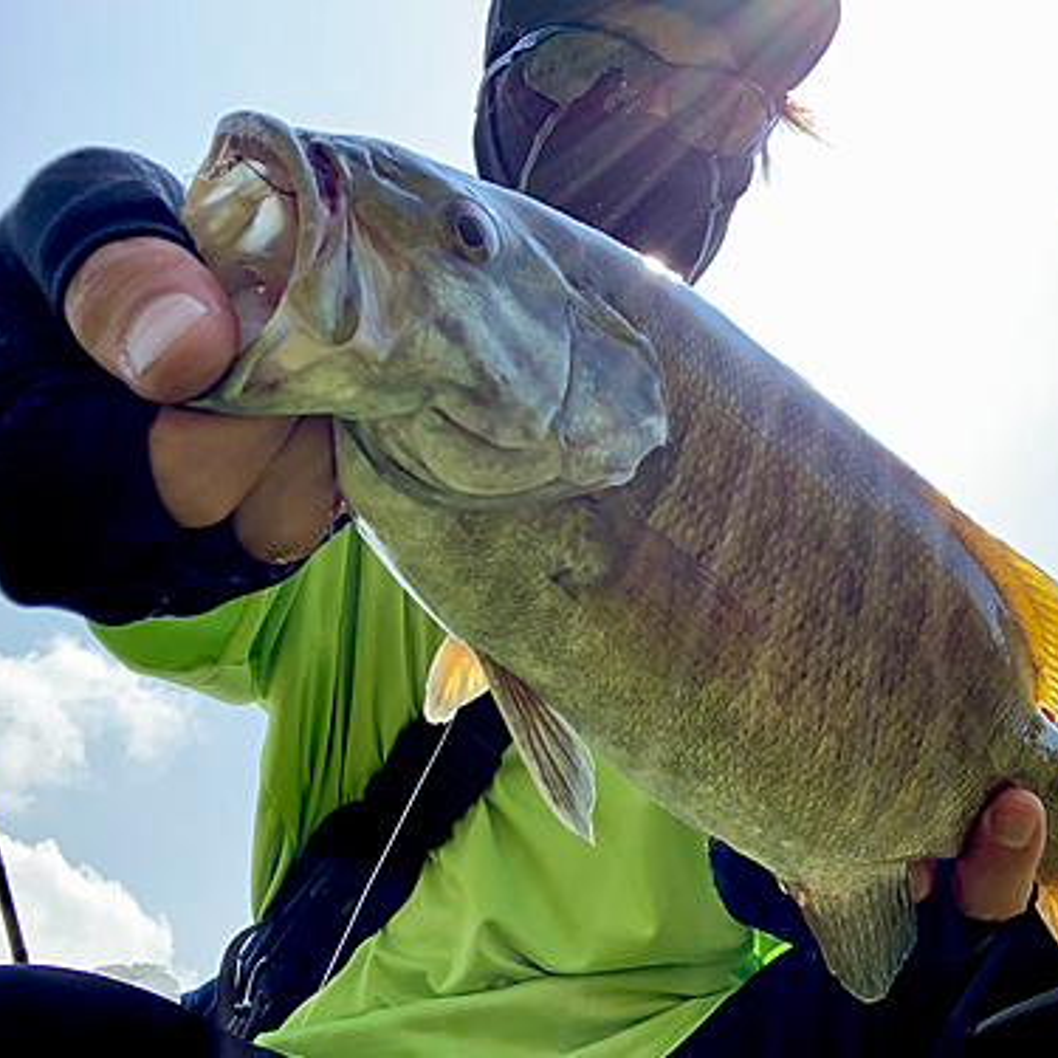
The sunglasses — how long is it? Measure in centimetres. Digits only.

13.5

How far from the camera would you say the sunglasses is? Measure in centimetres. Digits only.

52.1

